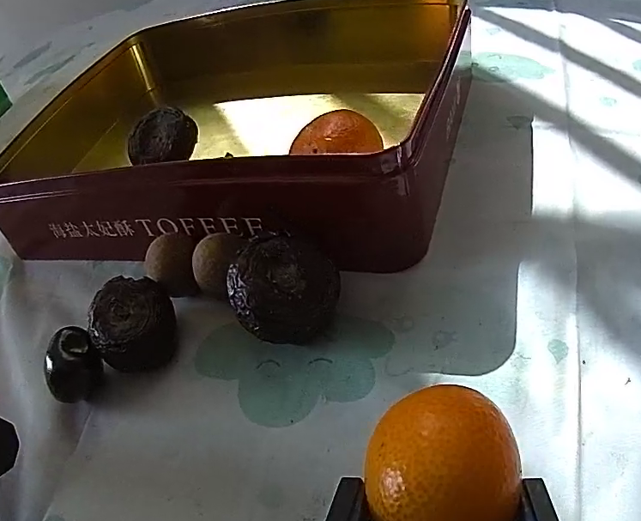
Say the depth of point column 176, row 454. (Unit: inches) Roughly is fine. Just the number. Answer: 6
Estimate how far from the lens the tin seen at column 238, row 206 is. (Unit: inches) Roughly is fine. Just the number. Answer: 7
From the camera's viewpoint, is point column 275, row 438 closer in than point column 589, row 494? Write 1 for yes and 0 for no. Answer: 0
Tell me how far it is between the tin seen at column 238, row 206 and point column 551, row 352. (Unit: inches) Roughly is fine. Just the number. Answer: 5
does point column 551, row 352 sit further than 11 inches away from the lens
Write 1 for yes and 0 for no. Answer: 0
